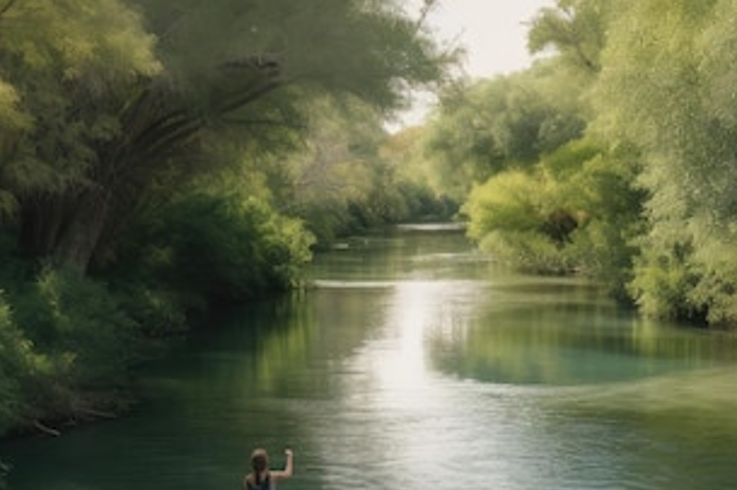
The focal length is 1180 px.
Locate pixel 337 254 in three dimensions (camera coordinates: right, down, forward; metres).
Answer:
(-1.87, 0.62, 72.02)

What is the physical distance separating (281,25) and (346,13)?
1.68m

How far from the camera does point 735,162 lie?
72.1ft

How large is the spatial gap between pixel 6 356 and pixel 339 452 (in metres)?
4.97

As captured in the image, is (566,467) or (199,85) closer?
(566,467)

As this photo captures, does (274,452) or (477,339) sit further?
(477,339)

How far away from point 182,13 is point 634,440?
12699 mm

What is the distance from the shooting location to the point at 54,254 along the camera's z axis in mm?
26189

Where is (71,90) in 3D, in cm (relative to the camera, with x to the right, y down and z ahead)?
(-596, -308, 2464)

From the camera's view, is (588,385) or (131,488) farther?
(588,385)

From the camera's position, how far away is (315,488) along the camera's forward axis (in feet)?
50.3

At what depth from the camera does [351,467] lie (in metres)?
16.5

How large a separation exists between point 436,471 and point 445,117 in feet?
132

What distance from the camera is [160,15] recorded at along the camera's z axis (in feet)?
80.3

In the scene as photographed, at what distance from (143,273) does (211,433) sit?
53.3ft

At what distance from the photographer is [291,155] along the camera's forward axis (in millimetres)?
36020

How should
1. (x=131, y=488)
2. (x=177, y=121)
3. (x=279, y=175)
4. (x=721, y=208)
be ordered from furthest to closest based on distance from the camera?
(x=279, y=175)
(x=177, y=121)
(x=721, y=208)
(x=131, y=488)

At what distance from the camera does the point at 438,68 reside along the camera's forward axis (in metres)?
27.4

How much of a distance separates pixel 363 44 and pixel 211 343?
365 inches

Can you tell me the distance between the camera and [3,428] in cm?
1613

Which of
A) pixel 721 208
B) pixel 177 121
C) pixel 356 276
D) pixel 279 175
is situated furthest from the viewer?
pixel 356 276

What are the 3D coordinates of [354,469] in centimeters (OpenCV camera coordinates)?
(-21, 316, 1640)

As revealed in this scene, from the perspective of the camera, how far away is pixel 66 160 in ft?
79.0
